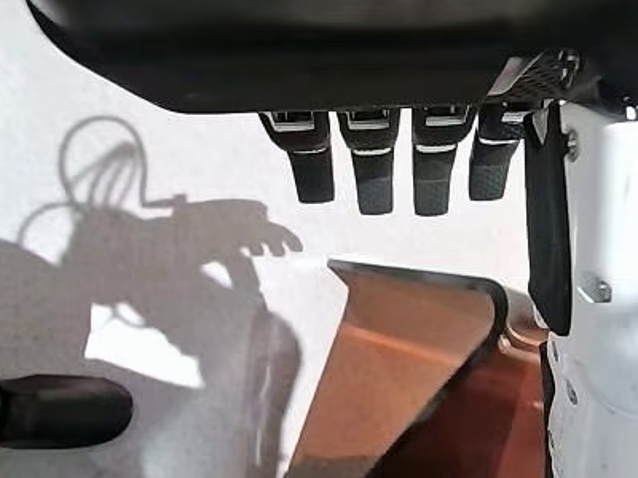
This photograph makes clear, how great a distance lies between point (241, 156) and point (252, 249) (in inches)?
3.61

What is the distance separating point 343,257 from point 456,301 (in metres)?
0.24

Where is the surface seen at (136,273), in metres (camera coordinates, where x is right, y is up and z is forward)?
(-0.159, -0.031, 0.488)

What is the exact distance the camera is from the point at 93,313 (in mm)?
475

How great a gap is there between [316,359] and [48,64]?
1.168ft

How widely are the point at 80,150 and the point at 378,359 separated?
338 millimetres

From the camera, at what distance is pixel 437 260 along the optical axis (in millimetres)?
570

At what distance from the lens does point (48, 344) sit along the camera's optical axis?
463mm

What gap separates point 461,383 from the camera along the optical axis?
0.848 feet

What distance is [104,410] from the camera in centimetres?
43.1

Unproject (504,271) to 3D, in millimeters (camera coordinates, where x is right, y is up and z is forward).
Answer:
(223, -40, 594)

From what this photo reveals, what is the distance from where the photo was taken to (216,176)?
0.52 meters

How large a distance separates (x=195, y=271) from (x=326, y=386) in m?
0.17

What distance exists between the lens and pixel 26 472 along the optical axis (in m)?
0.45

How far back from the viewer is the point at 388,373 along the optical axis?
0.54 meters

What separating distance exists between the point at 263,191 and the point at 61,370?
229 mm

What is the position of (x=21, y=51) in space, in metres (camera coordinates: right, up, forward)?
(-0.248, 0.159, 0.483)

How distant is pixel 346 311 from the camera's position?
0.53 meters
